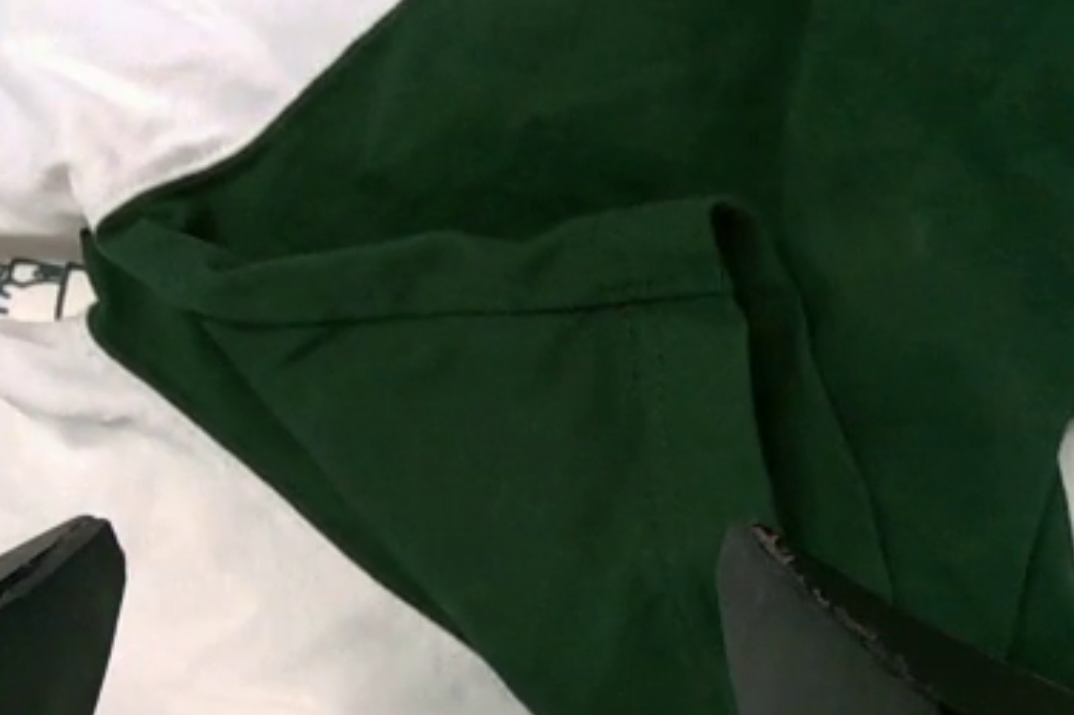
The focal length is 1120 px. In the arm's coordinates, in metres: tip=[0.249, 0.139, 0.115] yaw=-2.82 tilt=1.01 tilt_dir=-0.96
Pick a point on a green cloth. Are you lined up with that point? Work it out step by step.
Green cloth: pixel (759, 192)
Where the gripper would land if it went straight down: (602, 531)
Error right in the image ≈ 0.030 m
Error up in the image ≈ 0.067 m
Image right, in the arm's axes = (cos(yaw), sin(yaw)) = (cos(-2.82), sin(-2.82)) = (-0.949, -0.316)
Image up, in the arm's axes = (-sin(yaw), cos(yaw)) = (0.316, -0.949)
Move = error right × image right + error up × image up = 0.030 × (-0.949, -0.316) + 0.067 × (0.316, -0.949) = (-0.007, -0.073) m
Target = tip + move = (0.249, 0.139) + (-0.007, -0.073) = (0.242, 0.066) m
Distance to move = √((-0.007)² + (-0.073)²) = 0.073 m
Lined up (within 0.02 m)? 0.073 ≥ 0.02, so no
